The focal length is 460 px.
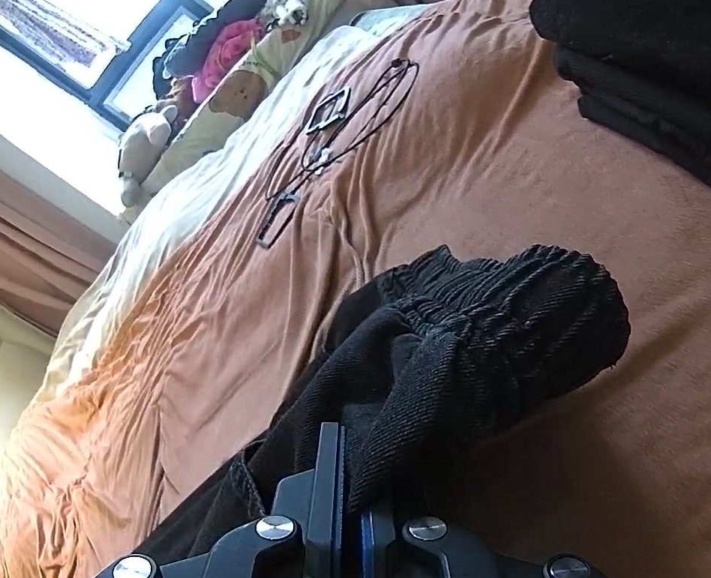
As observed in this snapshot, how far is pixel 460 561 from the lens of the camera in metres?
0.07

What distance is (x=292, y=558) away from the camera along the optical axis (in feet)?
0.25

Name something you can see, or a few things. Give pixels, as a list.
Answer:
- pants (491, 339)
- bedspread (691, 413)

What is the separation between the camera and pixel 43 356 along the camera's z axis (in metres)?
1.54

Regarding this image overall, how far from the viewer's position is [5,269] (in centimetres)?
123.9
